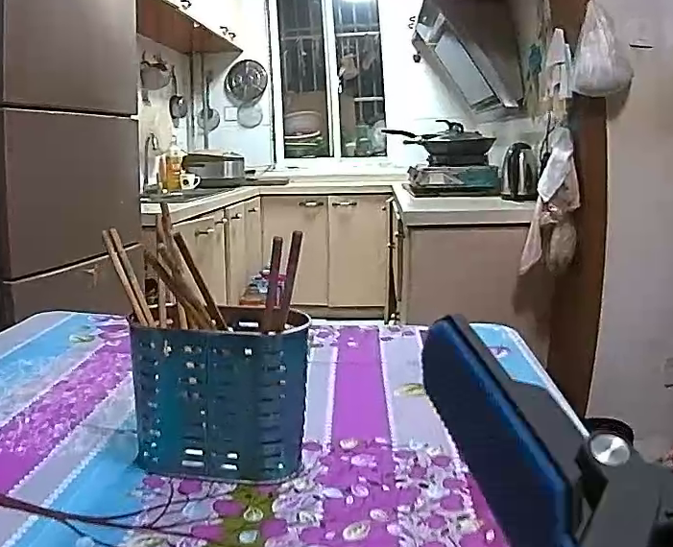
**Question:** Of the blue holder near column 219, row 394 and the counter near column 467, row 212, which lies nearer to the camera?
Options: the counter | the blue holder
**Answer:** the blue holder

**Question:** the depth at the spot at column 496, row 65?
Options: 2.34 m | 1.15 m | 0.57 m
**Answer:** 2.34 m

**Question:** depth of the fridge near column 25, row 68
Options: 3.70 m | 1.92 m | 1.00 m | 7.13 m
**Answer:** 1.00 m

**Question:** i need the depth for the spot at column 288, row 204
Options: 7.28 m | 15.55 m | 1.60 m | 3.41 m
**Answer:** 3.41 m

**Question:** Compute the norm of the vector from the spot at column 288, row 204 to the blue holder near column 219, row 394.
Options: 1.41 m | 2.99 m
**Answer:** 2.99 m

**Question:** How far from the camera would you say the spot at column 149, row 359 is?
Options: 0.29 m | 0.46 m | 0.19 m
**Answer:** 0.46 m

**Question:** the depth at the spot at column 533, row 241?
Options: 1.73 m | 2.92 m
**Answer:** 1.73 m

